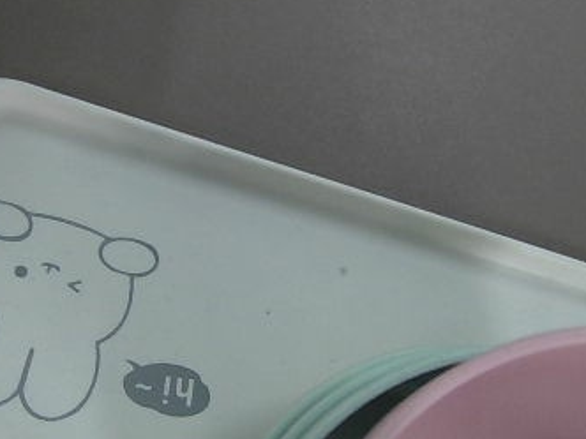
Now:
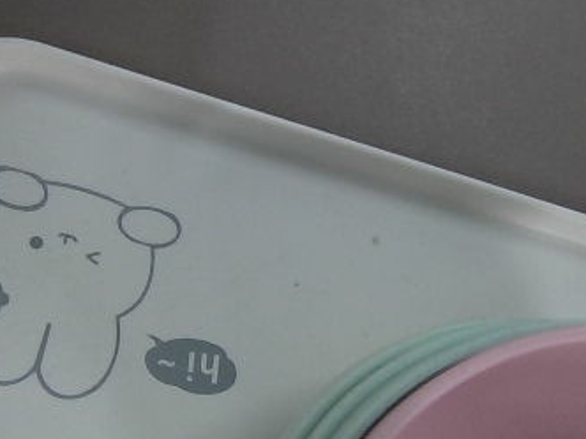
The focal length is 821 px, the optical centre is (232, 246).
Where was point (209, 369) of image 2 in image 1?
[184, 392]
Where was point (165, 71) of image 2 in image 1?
[145, 108]
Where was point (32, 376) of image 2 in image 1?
[15, 399]
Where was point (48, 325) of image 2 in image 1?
[31, 350]
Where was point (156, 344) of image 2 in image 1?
[133, 369]
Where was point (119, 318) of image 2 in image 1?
[98, 343]
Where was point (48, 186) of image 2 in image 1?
[33, 217]
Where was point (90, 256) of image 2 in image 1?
[72, 285]
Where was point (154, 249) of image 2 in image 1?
[133, 278]
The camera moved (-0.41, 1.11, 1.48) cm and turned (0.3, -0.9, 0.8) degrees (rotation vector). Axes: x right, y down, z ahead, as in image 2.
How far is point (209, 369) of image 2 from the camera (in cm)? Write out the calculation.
In image 1: (184, 392)
Lens distortion: small
Corrected for the turn = (184, 392) rotated by (-0.3, 0.9, -0.8) degrees = (199, 397)
Parallax in y = 397 - 369 = 28 px
Pixels from centre = 397 - 246 = 151 px
Depth = (focal length * move down - pixels from centre * move ahead) / parallax = (821 * 1.11 - 151 * 1.48) / 28 = (911.31 - 223.48) / 28 = 687.83 / 28 = 24.6 cm
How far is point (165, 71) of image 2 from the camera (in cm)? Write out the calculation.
In image 1: (145, 108)
Lens distortion: small
Corrected for the turn = (145, 108) rotated by (-0.3, 0.9, -0.8) degrees = (156, 114)
Parallax in y = 114 - 71 = 43 px
Pixels from centre = 114 - 246 = -132 px
Depth = (focal length * move down - pixels from centre * move ahead) / parallax = (821 * 1.11 - (-132) * 1.48) / 43 = (911.31 - (-195.36)) / 43 = 1106.67 / 43 = 25.7 cm
